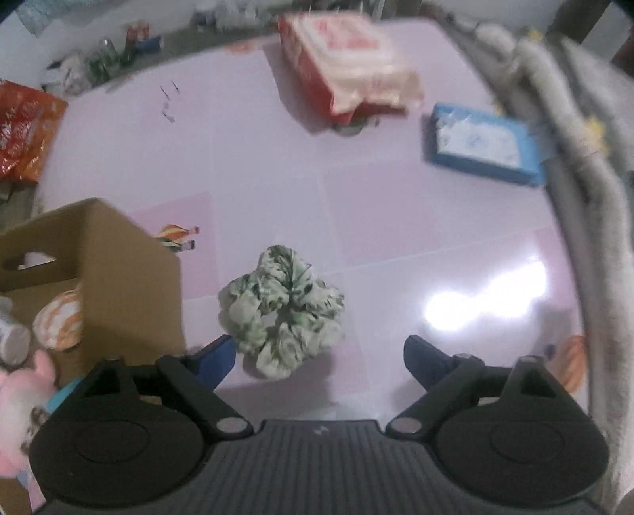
Give me the depth of the green scrunchie @ <281, 313>. In millimeters, please. Spell it out.
One hundred ninety-three millimetres
depth check: the cardboard box @ <119, 254> vs the spot at pixel <450, 250>, which is farther
The spot at pixel <450, 250>
What is the Euclidean distance between the spot at pixel <222, 300> and the green scrunchie @ <281, 313>, in millimeters? Spell it out.
Fifty-seven millimetres
Would you say the red packet @ <349, 67> sits under 100 millimetres away from the camera? True or false?
False
Which has more distance from the camera: the pink table @ <277, 166> or the spot at pixel <222, 300>?
The pink table @ <277, 166>
Compare the depth of the spot at pixel <371, 280> and the spot at pixel <248, 494>; which is closer to the camera?
The spot at pixel <248, 494>
From the camera's point of view, is the blue box @ <483, 144> more than 410 millimetres away? True or false?
False
